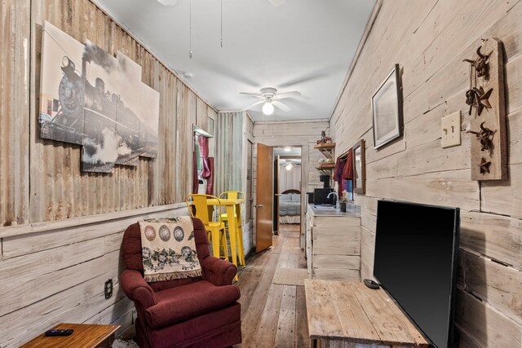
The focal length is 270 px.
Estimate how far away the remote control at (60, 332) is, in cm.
153.9
